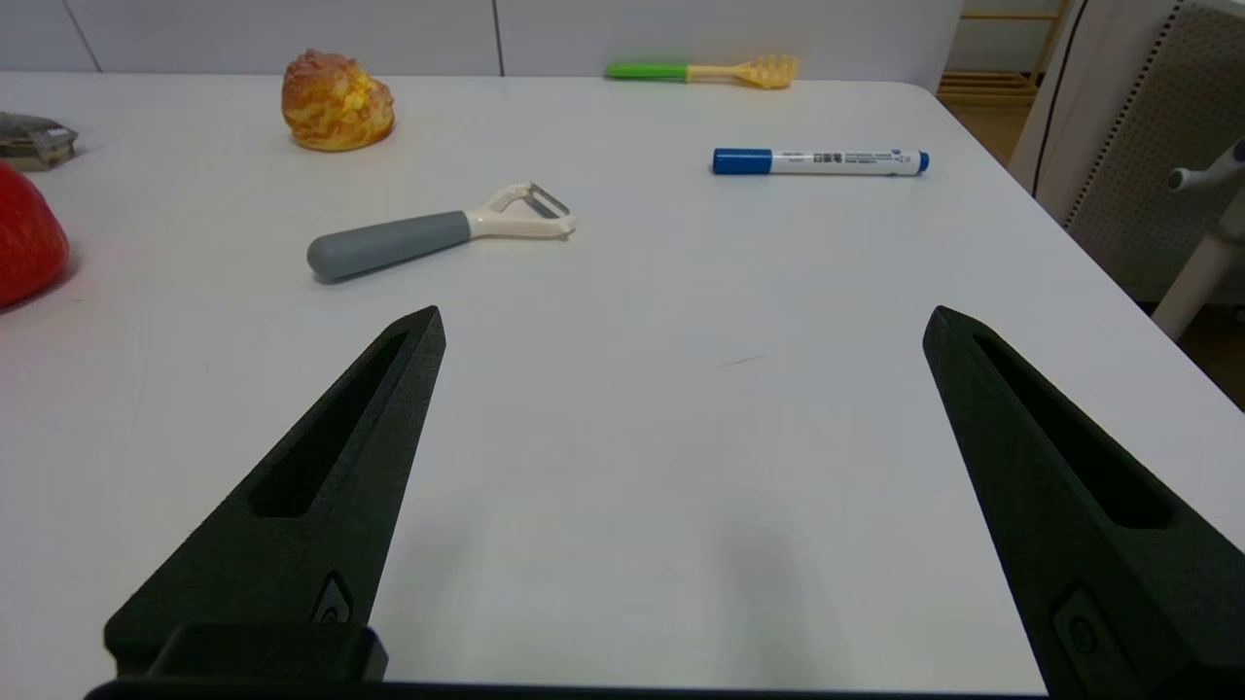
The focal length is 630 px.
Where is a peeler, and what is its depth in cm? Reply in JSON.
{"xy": [352, 251], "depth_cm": 32.6}
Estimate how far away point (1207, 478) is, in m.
0.243
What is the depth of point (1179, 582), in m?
0.074
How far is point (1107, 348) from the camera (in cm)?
29.8
